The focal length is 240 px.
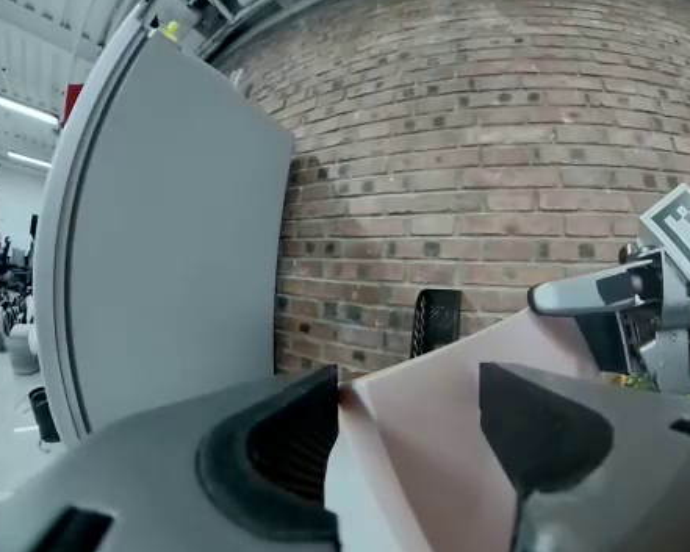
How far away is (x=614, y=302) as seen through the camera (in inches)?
3.74

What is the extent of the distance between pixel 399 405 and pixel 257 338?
2.072 ft

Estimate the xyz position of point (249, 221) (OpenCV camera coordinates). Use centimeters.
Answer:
(-24.8, -13.5, 60.0)

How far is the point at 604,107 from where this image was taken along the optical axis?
0.888 ft

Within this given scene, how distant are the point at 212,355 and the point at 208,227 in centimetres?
28.8

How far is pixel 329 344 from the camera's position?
0.681m

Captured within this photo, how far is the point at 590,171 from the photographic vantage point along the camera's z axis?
319mm

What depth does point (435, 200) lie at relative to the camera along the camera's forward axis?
52.2 cm

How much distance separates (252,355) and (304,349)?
15.5 cm

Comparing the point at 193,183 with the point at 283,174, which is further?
the point at 283,174

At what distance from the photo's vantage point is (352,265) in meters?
0.641

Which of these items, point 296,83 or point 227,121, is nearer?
point 227,121

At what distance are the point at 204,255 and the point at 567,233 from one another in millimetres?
799

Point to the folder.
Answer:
(426, 482)

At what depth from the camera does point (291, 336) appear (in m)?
0.755

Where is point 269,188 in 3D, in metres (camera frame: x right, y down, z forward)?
(-0.215, -0.238, 0.640)

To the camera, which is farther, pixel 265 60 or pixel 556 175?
pixel 265 60

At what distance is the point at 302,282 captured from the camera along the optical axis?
73.2cm
